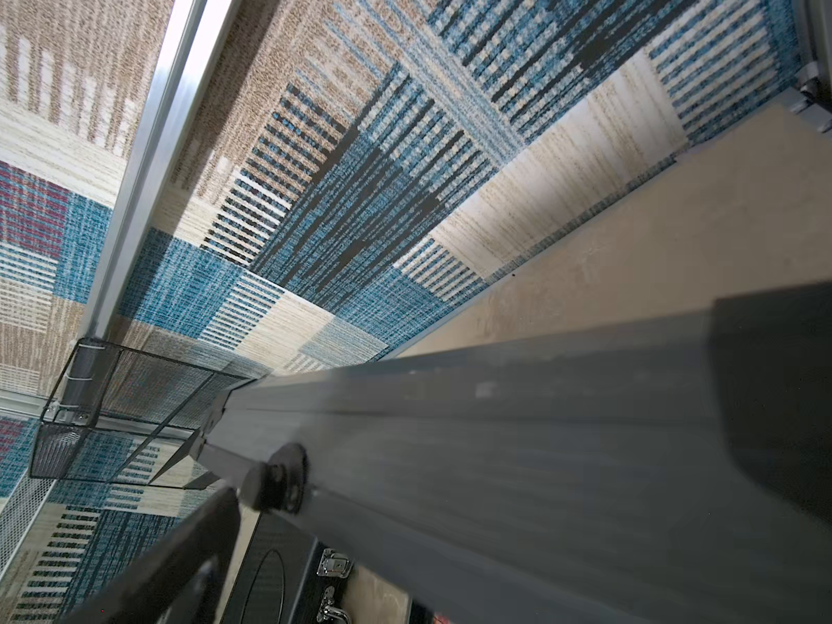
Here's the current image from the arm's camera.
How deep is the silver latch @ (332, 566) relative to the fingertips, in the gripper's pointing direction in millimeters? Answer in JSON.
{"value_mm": 190}
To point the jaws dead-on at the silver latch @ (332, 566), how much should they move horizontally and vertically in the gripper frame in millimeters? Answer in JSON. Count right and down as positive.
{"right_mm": -99, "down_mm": 367}
